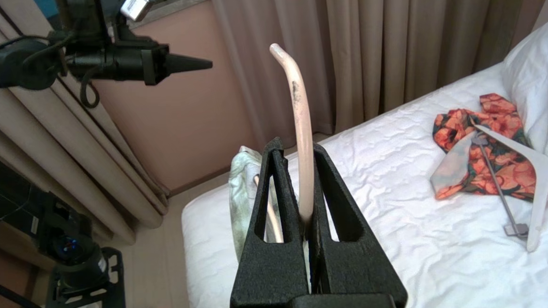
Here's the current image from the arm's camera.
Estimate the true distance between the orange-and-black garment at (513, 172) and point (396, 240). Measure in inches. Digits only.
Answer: 16.2
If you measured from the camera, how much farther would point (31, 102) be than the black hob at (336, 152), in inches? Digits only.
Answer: not visible
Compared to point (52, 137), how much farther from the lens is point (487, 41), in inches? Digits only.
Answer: 15.9
